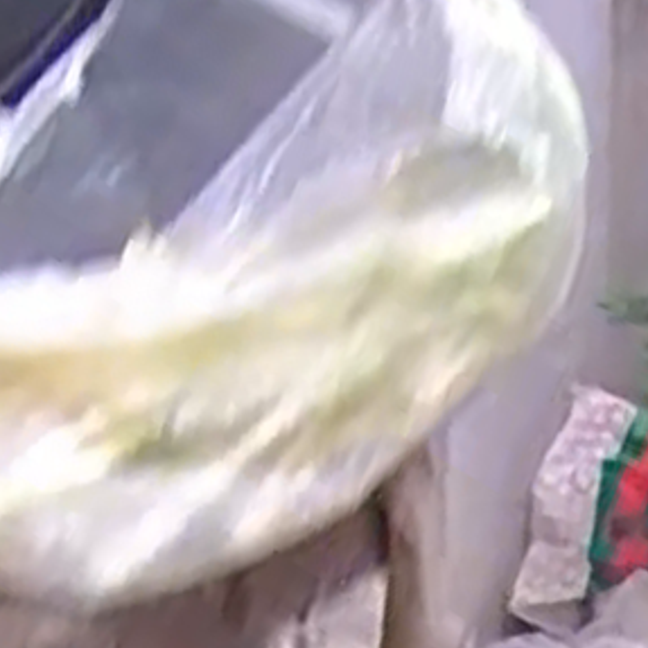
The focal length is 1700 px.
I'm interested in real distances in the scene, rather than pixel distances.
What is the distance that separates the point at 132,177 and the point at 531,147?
0.632 feet

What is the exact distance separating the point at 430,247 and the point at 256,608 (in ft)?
0.534

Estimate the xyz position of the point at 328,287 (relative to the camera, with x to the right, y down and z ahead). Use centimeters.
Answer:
(0.2, -1.4, 67.7)

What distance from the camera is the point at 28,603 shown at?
1.966 feet

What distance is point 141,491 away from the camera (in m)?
0.626

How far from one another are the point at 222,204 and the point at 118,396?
3.52 inches

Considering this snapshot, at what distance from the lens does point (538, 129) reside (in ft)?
2.331

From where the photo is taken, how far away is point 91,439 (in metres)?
0.638

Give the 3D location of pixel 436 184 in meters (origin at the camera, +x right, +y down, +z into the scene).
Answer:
(0.046, -0.057, 0.696)

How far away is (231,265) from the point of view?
669 mm

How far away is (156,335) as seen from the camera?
65.6 cm

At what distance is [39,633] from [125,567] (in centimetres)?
4.5

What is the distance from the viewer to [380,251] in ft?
2.248

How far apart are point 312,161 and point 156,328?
3.82 inches

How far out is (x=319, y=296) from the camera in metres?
0.676

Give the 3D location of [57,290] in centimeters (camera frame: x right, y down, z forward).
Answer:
(-10.3, -1.3, 65.5)

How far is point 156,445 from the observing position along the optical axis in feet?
2.093
